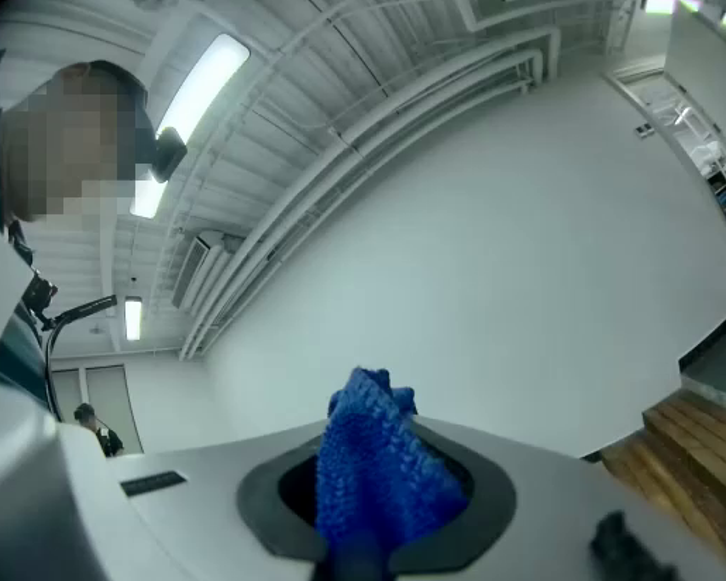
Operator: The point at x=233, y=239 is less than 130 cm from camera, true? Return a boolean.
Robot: false
